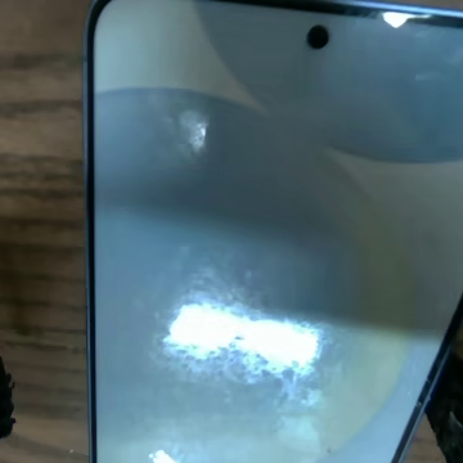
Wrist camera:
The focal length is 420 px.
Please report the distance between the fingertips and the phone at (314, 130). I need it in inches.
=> 2.3
